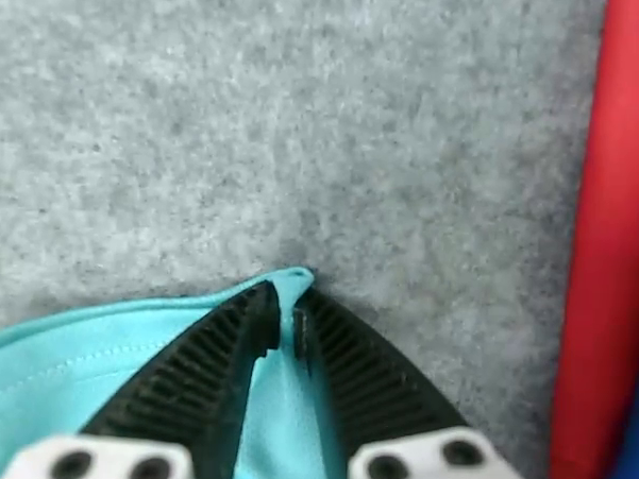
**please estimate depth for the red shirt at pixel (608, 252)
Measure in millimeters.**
102 millimeters

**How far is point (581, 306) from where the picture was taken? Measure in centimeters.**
10.8 centimeters

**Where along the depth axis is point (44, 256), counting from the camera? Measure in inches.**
4.9 inches

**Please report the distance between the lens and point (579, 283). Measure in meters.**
0.107 meters

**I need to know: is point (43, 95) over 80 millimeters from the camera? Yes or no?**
yes

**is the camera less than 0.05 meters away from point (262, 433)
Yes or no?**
no

